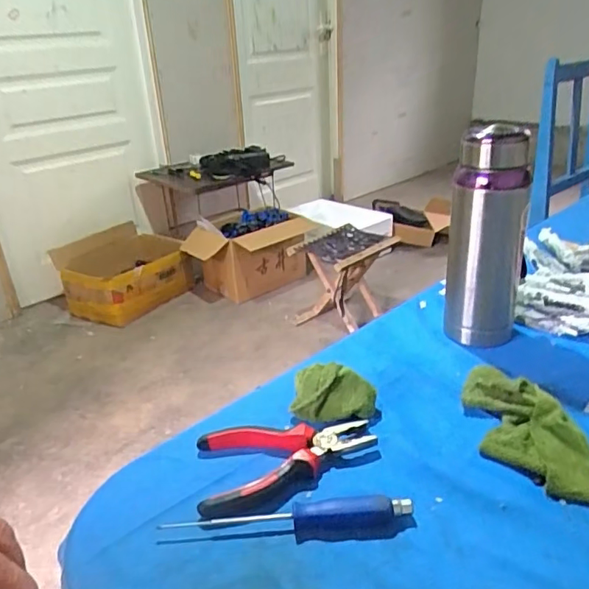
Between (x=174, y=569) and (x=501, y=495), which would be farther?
(x=501, y=495)

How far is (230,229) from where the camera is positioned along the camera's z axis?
225.4 cm

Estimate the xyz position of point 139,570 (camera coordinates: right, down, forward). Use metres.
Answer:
(-0.111, 0.199, 0.388)

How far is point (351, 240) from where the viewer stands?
194.6cm

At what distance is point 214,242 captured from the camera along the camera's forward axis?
2170 mm

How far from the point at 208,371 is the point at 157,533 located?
137.3cm

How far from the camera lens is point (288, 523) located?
1.358 ft

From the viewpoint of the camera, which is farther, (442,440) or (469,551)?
(442,440)

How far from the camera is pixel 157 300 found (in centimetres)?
215.5

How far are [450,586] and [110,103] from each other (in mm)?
2452

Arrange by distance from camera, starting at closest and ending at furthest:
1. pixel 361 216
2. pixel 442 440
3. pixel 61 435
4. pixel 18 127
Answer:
1. pixel 442 440
2. pixel 61 435
3. pixel 18 127
4. pixel 361 216

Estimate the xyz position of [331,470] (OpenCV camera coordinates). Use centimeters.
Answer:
(3.2, 15.2, 46.5)

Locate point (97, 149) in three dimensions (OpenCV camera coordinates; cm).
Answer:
(-87.0, -64.2, 238.2)

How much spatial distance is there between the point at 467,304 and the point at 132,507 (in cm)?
41.4

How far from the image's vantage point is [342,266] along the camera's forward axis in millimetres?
1753

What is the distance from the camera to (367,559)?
0.387 metres

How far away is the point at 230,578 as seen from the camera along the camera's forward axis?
0.382 metres

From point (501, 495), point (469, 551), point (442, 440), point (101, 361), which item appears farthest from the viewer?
point (101, 361)

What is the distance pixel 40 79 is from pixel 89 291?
89.0 cm

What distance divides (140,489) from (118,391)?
49.89 inches

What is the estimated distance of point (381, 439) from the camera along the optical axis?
1.602 ft

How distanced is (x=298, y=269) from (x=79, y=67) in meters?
1.469

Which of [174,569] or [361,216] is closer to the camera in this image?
[174,569]
